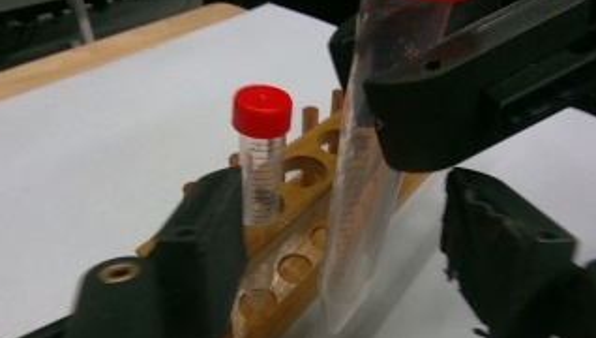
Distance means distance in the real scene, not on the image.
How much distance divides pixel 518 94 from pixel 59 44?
7.010ft

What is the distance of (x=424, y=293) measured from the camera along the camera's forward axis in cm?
23.7

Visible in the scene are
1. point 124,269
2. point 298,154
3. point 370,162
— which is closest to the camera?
point 124,269

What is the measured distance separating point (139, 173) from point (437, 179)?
0.228 m

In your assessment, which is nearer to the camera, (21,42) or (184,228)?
(184,228)

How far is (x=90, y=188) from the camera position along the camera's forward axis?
0.955 ft

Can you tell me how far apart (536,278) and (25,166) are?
0.340 metres

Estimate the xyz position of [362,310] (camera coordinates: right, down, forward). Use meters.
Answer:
(0.037, 0.080, 0.227)

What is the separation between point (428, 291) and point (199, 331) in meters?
0.192

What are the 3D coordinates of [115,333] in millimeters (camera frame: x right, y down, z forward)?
(-25, 22, 55)

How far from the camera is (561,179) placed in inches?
12.88

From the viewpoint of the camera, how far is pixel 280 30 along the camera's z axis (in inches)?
20.61

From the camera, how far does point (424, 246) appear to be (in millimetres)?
265

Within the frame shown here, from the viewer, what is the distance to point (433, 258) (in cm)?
25.8

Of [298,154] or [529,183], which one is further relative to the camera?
[529,183]

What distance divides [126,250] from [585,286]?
24.3 cm

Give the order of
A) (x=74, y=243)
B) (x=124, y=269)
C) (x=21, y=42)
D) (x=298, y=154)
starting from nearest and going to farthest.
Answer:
(x=124, y=269), (x=298, y=154), (x=74, y=243), (x=21, y=42)

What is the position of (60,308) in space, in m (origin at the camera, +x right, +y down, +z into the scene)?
(-0.129, 0.076, 0.219)

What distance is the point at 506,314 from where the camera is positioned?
2.94 inches

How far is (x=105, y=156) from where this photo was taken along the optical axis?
0.318 metres

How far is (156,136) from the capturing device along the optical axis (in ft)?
1.122

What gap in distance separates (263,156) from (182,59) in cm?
34.3

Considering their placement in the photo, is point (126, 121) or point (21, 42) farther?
point (21, 42)
